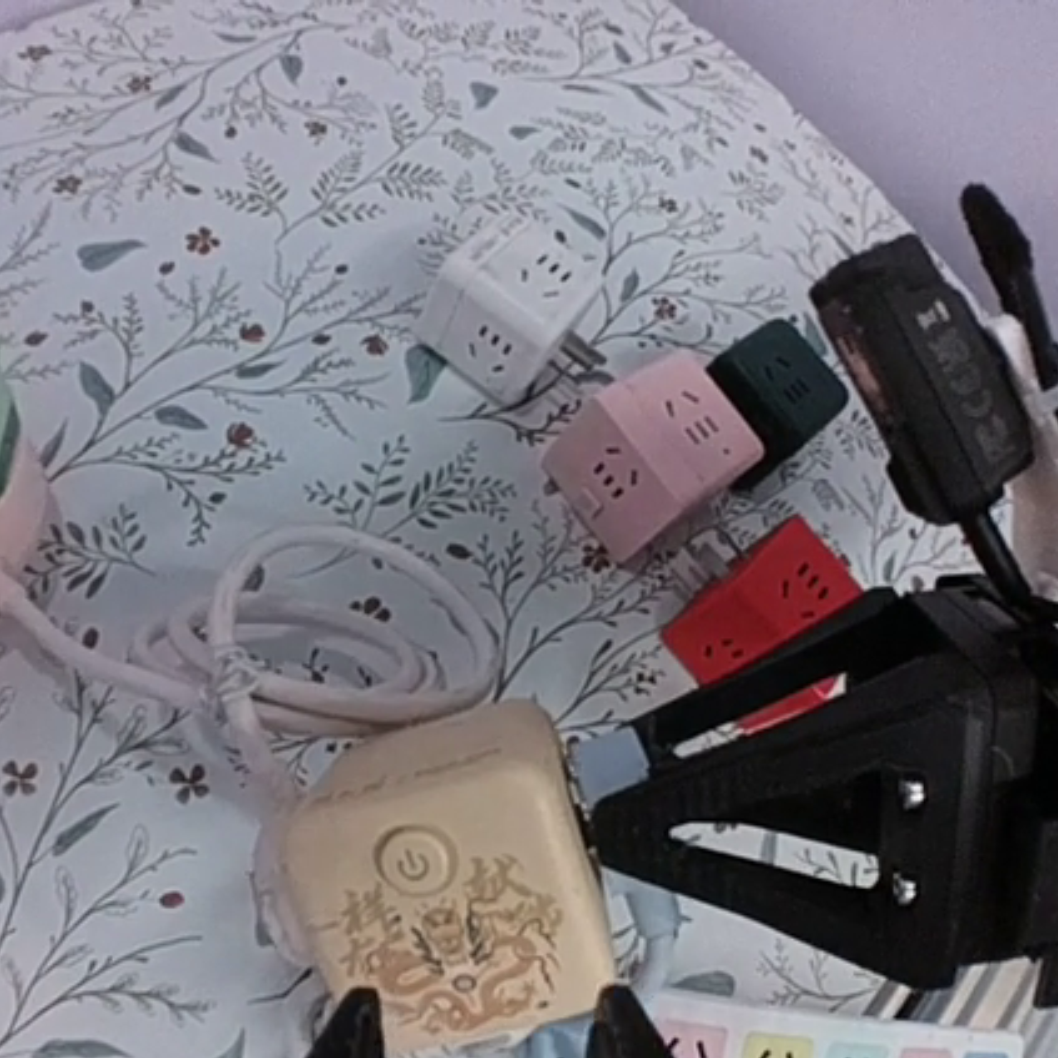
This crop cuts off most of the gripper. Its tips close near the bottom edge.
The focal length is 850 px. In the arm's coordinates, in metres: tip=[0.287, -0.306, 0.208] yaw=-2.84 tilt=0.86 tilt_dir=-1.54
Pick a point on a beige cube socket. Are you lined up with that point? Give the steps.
Beige cube socket: at (440, 874)
Where the gripper would land if lowered vertically: (307, 951)
Gap right in the picture: about 0.008 m
Gap up in the picture: about 0.022 m
Picture right, in the arm's axes = (cos(yaw), sin(yaw)) = (cos(-2.84), sin(-2.84)) = (-0.955, -0.297)
Picture up, in the arm's axes = (-sin(yaw), cos(yaw)) = (0.297, -0.955)
Move = gap right * picture right + gap up * picture up = 0.008 * (-0.955, -0.297) + 0.022 * (0.297, -0.955) = (-0.001, -0.023) m
Target = tip + move = (0.287, -0.306) + (-0.001, -0.023) = (0.286, -0.329) m
Distance to move = sqrt((-0.001)^2 + (-0.023)^2) = 0.023 m
Lined up (within 0.02 m)? 0.023 >= 0.02, so no
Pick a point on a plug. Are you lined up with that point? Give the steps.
Plug: at (507, 300)
Where the gripper would land if lowered vertically: (307, 951)
Gap right in the picture: about 0.054 m
Gap up in the picture: about 0.249 m
Picture right, in the arm's axes = (cos(yaw), sin(yaw)) = (cos(-2.84), sin(-2.84)) = (-0.955, -0.297)
Picture up, in the arm's axes = (-sin(yaw), cos(yaw)) = (0.297, -0.955)
Move = gap right * picture right + gap up * picture up = 0.054 * (-0.955, -0.297) + 0.249 * (0.297, -0.955) = (0.022, -0.254) m
Target = tip + move = (0.287, -0.306) + (0.022, -0.254) = (0.309, -0.560) m
Distance to move = sqrt(0.022^2 + (-0.254)^2) = 0.255 m
Lined up (within 0.02 m)? 0.255 >= 0.02, so no
